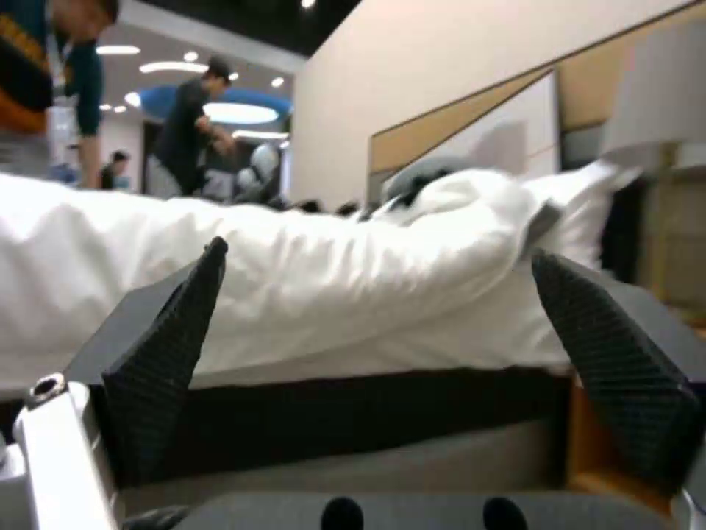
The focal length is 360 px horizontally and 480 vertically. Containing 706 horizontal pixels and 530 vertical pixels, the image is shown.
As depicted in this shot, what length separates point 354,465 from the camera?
68.9 cm

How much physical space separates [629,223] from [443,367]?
0.783 meters

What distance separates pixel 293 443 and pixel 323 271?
0.843 feet

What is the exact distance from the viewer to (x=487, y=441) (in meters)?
0.891

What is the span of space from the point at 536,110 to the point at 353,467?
1.195 meters

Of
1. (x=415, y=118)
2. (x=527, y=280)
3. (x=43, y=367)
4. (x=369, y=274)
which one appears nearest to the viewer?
(x=43, y=367)

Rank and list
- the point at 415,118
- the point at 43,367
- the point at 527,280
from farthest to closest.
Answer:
the point at 415,118 → the point at 527,280 → the point at 43,367

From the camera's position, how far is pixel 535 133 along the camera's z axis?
4.411 feet

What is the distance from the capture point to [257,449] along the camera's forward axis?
646mm

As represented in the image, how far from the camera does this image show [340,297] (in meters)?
0.618

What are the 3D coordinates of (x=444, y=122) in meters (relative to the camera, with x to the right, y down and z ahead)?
(0.469, -0.548, 1.834)

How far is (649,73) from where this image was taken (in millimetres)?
869

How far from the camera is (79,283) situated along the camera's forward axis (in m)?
0.467

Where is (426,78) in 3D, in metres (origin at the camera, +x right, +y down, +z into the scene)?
(0.431, -0.826, 2.111)

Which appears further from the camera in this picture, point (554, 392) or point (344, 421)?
point (554, 392)

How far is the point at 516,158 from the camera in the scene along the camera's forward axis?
1.410 meters

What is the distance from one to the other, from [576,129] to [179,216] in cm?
129.7

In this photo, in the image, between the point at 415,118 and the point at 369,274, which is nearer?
the point at 369,274

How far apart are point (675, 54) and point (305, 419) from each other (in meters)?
1.048

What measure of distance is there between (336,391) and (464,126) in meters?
1.313

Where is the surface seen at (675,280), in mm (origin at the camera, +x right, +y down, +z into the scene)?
(919, 31, 1011)

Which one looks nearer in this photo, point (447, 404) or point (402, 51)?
point (447, 404)

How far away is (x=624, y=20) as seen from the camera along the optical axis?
117.2 cm
